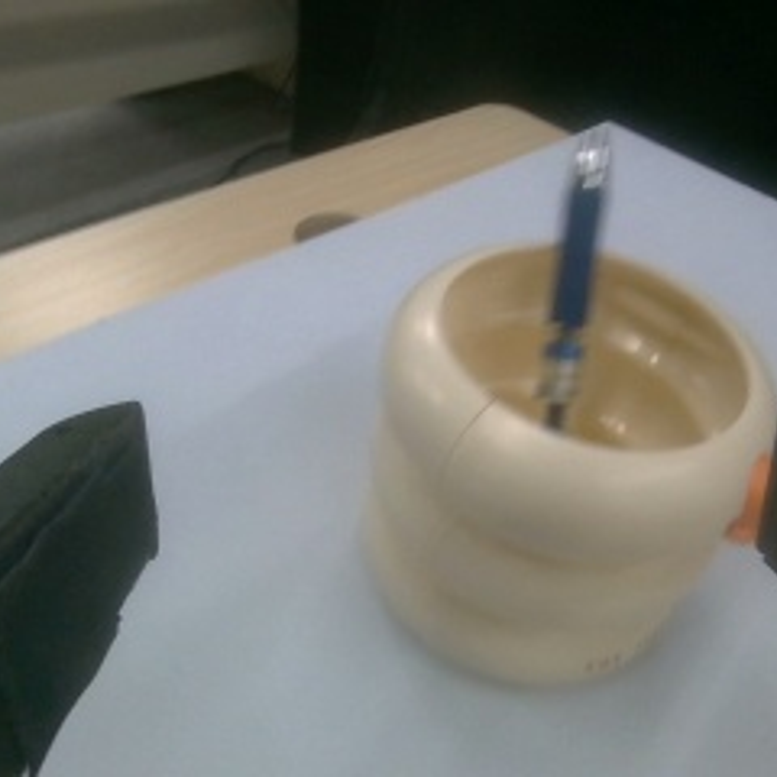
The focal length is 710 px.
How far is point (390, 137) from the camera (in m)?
0.513
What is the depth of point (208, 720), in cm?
19.4
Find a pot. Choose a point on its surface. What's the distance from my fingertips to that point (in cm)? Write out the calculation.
Where the fingertips would meet: at (449, 435), depth: about 11.4 cm
Pot: at (513, 535), depth: about 16.1 cm
Ahead = object depth - fingertip depth = 16.1 - 11.4 = 4.7 cm
Right of the fingertips: about 1.9 cm
Down from the fingertips: about 2.6 cm
Total distance = sqrt(ahead^2 + right^2 + down^2) = sqrt(4.7^2 + 1.9^2 + 2.6^2) = 5.7 cm
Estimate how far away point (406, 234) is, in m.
0.380
